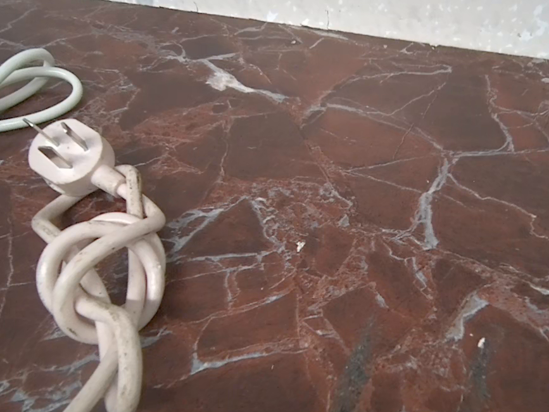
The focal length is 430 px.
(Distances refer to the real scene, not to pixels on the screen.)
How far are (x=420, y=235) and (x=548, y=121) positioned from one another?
15.5 centimetres

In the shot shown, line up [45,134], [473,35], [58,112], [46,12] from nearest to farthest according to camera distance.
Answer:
[45,134], [58,112], [473,35], [46,12]

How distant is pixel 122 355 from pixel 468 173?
0.691 ft

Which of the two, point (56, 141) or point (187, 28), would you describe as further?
point (187, 28)

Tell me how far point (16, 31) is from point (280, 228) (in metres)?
0.31

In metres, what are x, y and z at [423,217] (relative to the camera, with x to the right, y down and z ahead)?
(0.087, 0.006, 0.236)

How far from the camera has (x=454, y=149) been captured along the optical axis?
27.5cm

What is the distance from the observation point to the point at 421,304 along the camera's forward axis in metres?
0.20

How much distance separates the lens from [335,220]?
24.1cm

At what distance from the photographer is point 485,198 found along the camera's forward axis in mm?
242

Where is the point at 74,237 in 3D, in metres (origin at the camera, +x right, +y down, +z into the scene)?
(-0.080, 0.013, 0.200)

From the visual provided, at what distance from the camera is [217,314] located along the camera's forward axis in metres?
0.21

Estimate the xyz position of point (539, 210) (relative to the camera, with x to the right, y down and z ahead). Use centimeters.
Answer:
(16.0, 0.2, 23.2)

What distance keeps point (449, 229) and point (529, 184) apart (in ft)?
0.23

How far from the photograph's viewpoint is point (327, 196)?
0.834 ft

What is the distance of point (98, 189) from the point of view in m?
0.27

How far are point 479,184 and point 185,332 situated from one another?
18.6 cm

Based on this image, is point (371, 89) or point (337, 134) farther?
point (371, 89)

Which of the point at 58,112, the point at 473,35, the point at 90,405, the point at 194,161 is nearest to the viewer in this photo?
the point at 90,405

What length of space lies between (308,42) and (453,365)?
0.954 feet

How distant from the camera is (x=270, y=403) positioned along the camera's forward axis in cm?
17.7

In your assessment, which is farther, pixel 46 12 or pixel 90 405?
pixel 46 12

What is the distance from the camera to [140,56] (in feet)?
1.24
